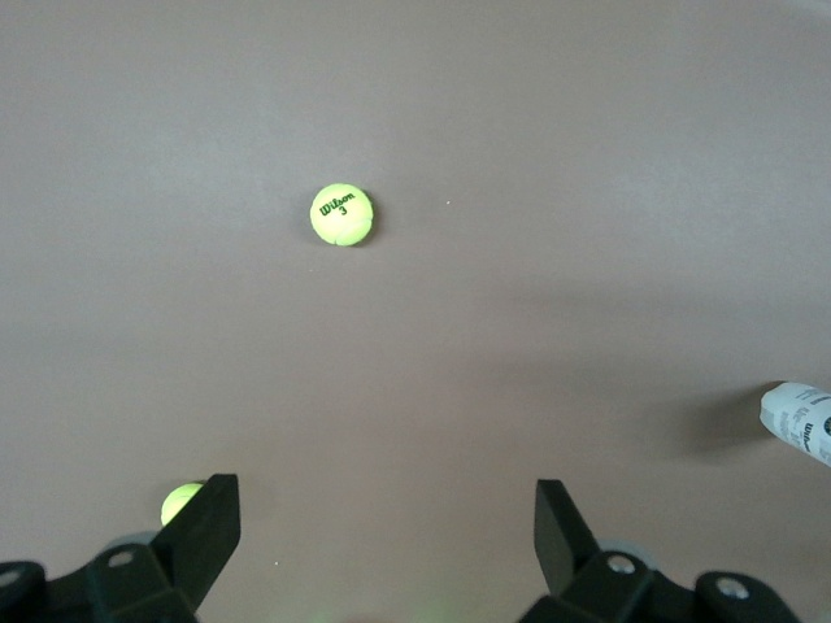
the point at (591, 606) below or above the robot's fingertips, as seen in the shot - Below.
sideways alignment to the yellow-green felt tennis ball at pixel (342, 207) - Left by 7.3 cm.
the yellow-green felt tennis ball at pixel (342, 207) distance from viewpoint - 53.7 cm.
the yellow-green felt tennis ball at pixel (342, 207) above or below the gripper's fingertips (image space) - Above.
